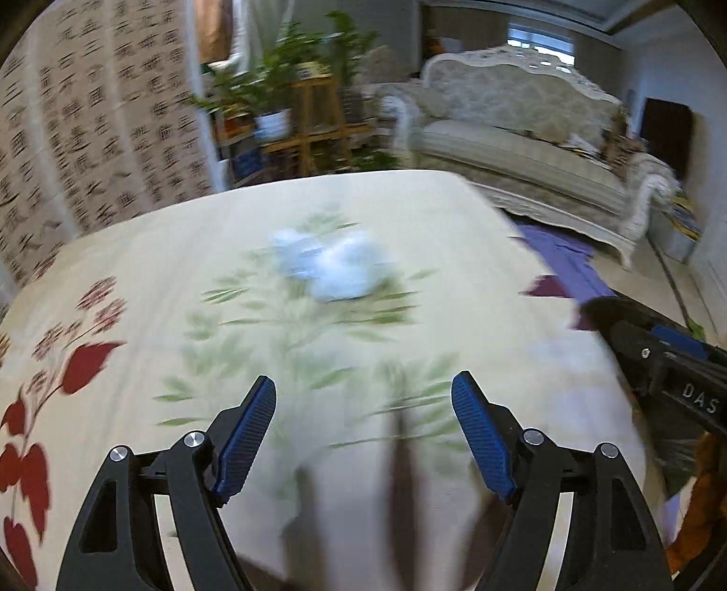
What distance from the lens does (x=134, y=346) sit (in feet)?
0.553

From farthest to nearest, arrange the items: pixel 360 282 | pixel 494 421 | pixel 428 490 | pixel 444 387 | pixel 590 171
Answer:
pixel 590 171, pixel 360 282, pixel 444 387, pixel 428 490, pixel 494 421

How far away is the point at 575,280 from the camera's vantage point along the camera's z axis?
3.732ft

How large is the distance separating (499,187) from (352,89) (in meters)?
0.960

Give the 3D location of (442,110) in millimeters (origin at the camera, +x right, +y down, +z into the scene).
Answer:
(552, -1300, 1685)

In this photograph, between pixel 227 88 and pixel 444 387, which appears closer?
pixel 444 387

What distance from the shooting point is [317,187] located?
0.348m

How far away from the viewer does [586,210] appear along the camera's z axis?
121.9cm

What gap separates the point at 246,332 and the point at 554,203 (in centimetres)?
170.1

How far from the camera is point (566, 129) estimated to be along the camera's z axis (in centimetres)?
140.9

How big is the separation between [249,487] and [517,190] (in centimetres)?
172.3

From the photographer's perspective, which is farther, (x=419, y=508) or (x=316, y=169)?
(x=316, y=169)

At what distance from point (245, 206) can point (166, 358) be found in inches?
8.73

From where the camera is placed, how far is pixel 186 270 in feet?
0.769

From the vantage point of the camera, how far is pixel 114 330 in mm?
181

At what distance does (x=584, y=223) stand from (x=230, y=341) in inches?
70.20

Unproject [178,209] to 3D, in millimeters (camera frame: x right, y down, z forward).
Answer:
(-268, -128, 348)

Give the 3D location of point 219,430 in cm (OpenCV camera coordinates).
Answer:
(-4.6, 4.2, 7.7)

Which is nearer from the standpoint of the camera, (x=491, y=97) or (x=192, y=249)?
(x=192, y=249)

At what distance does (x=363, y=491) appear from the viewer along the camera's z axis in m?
0.109

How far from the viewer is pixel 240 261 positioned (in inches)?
9.37

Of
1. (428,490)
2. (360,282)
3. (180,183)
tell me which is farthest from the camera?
(180,183)

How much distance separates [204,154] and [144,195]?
0.300 metres
